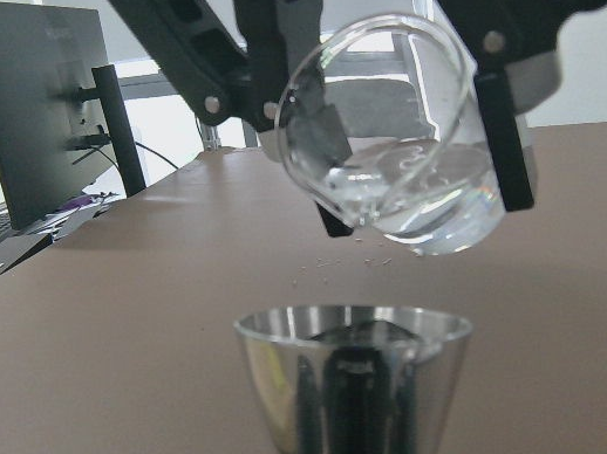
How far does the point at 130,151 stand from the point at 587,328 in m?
0.84

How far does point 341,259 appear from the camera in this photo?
621mm

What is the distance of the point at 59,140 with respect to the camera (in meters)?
0.91

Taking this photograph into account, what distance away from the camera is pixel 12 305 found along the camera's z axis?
24.37 inches

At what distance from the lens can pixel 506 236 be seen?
618 mm

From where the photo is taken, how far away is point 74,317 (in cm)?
56.9

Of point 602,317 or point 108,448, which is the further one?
point 602,317

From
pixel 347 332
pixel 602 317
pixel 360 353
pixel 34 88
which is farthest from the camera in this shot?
pixel 34 88

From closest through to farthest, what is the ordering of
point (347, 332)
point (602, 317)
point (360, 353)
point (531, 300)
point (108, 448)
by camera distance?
point (360, 353) → point (347, 332) → point (108, 448) → point (602, 317) → point (531, 300)

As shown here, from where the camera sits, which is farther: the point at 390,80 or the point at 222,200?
the point at 222,200

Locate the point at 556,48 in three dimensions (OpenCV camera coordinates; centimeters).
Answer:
(6.2, -4.4, 13.4)

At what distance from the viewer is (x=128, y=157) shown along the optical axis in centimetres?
102.2

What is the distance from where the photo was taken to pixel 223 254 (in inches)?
26.75

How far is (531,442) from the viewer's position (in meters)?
0.33

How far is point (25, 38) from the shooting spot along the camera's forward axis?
837 millimetres

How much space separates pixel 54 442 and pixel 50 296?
279 mm

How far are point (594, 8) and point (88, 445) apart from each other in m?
0.39

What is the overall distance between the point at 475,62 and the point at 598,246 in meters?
0.50

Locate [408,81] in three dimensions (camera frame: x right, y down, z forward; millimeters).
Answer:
(27, -38, 143)

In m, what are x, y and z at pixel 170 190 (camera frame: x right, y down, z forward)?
(-0.248, -0.069, 1.012)

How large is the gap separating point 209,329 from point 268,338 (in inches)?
15.20

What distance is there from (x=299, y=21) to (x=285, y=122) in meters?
0.03

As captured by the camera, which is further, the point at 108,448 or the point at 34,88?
the point at 34,88
